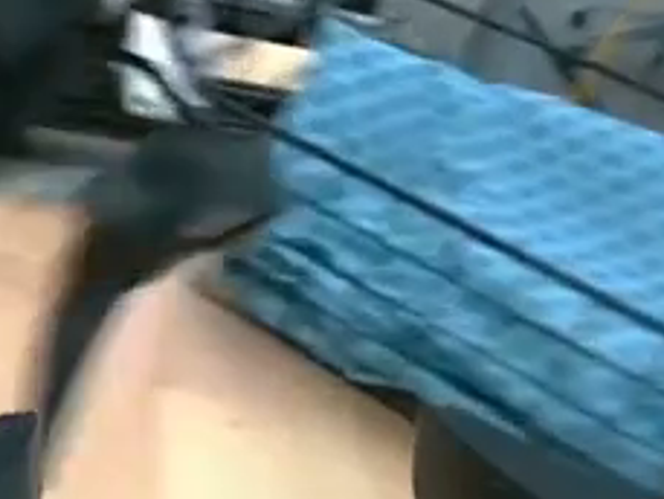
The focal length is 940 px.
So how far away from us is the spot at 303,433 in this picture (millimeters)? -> 432 millimeters.
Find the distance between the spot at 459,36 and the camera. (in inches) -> 115.0 inches.
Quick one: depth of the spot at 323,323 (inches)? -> 17.9 inches.
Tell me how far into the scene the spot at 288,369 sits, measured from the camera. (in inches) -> 18.2 inches.
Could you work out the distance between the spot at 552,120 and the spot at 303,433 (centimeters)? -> 21.7 centimeters.
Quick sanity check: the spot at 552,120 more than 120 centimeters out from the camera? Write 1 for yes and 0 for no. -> 0
